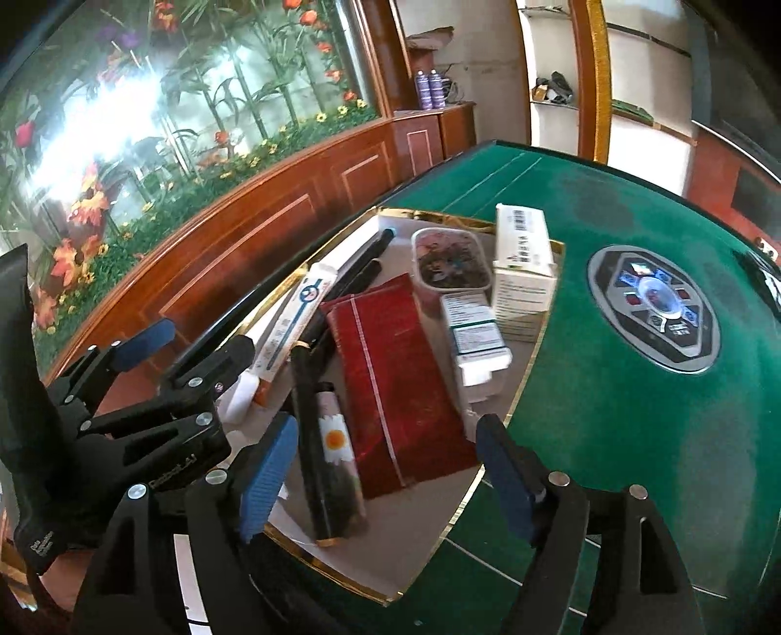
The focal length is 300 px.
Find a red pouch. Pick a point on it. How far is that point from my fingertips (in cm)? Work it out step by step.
Where the fingertips would meet: at (387, 420), depth ≈ 12.9 cm
Red pouch: at (391, 386), depth ≈ 20.1 cm
Ahead = object depth − fingertip depth = 20.1 − 12.9 = 7.2 cm
Right of the fingertips ≈ 0.3 cm
Down from the fingertips ≈ -0.3 cm
Distance = √(ahead² + right² + down²) = √(7.2² + 0.3² + (-0.3)²) = 7.2 cm
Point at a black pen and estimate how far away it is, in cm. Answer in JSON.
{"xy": [313, 440], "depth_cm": 18.5}
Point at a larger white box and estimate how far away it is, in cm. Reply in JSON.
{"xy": [525, 264], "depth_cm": 18.1}
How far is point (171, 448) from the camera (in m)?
0.083
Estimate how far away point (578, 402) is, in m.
0.187
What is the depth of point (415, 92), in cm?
113.9
